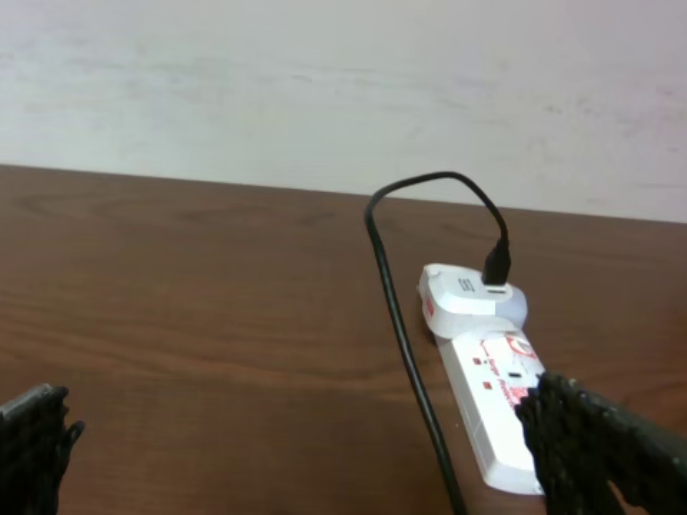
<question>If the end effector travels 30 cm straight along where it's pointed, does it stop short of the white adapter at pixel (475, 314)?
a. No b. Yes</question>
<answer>a</answer>
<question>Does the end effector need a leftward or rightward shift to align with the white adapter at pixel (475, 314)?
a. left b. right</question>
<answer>b</answer>
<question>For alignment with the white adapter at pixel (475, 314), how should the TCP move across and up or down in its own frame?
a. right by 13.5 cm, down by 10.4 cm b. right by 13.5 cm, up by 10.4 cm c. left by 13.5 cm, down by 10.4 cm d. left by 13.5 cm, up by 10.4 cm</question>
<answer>a</answer>
